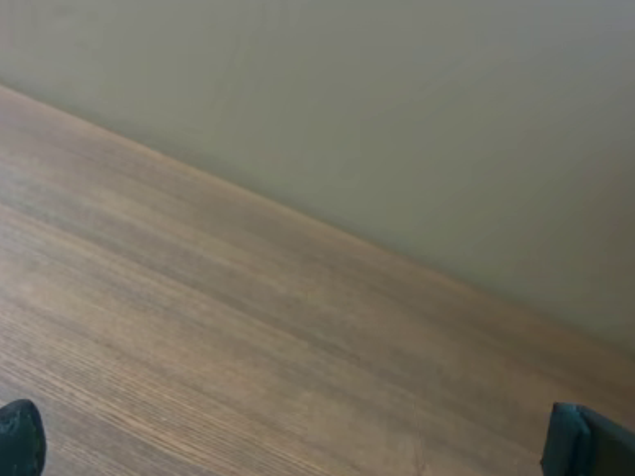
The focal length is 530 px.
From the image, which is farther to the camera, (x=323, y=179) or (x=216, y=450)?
(x=323, y=179)

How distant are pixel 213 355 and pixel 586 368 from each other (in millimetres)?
407

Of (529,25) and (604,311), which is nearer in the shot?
(529,25)

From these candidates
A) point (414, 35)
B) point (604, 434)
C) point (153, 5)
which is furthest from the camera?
point (153, 5)

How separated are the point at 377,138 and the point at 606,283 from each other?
31.6 centimetres

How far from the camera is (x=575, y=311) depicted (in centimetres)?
64.5

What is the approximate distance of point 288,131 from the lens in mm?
627

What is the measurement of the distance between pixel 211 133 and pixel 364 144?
0.187 meters

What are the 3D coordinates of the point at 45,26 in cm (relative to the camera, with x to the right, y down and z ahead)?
(-33.4, -25.9, 63.5)

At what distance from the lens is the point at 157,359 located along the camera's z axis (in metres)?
0.360

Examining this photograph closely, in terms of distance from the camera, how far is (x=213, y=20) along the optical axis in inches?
23.31

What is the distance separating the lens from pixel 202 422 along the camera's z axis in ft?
1.077

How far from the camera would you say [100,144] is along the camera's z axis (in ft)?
2.031

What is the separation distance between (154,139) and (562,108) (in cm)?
47.4

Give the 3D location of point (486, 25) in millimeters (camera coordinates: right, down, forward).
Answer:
(172, -216, 540)

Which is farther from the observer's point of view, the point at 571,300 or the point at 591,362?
the point at 571,300

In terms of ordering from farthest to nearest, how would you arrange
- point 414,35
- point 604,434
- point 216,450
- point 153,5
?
point 153,5
point 414,35
point 216,450
point 604,434

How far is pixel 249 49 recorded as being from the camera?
0.597 meters

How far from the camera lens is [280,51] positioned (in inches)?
23.27

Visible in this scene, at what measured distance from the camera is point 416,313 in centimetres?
54.1

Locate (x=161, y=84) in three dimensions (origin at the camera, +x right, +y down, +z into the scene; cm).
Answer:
(-19.0, -18.6, 63.5)

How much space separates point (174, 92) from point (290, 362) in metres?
0.386

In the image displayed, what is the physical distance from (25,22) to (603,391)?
778 millimetres
